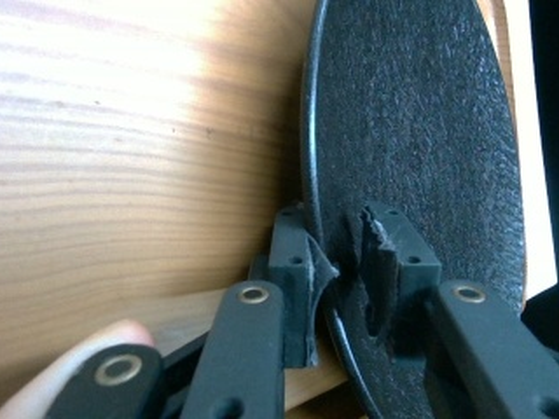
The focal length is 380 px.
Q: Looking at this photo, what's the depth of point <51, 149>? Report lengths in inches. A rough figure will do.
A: 3 inches
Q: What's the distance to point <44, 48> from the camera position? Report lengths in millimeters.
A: 78 millimeters
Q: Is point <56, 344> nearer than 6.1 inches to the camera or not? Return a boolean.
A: true
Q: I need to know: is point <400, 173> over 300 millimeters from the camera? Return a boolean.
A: false
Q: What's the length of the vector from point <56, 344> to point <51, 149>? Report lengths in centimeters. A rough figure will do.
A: 4 centimeters
